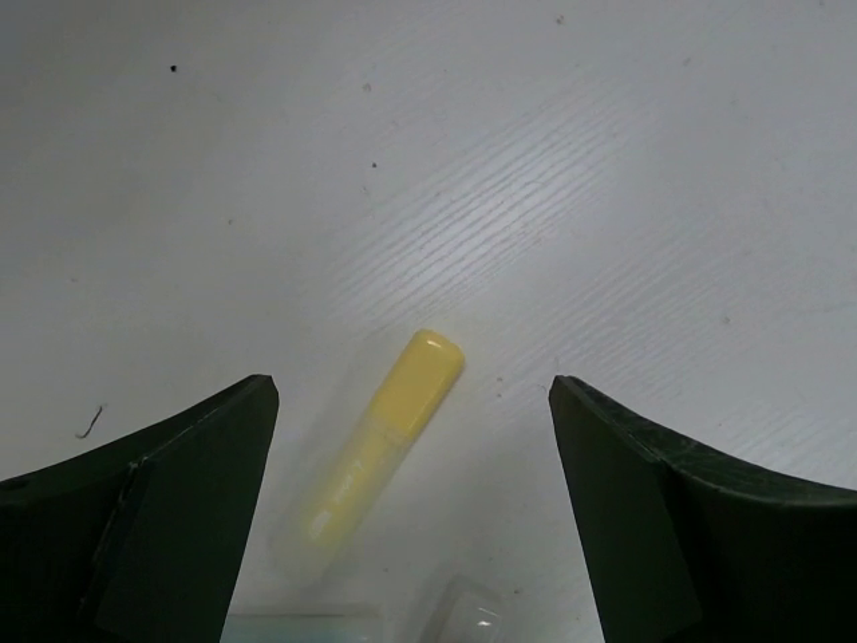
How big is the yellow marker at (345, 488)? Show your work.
Actual size ≈ 12.2 cm
Endpoints: (288, 575), (447, 338)
Size in pixels = √((447 − 288)² + (575 − 338)²) = 285 px
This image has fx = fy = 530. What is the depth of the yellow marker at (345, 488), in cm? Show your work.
Distance = focal length × actual size ÷ size in pixels = 530 × 12.2 ÷ 285 = 22.7 cm
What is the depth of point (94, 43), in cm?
24.1
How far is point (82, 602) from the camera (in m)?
0.07
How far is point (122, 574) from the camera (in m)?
0.08
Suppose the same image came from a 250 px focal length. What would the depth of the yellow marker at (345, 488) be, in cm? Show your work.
Distance = focal length × actual size ÷ size in pixels = 250 × 12.2 ÷ 285 = 10.7 cm
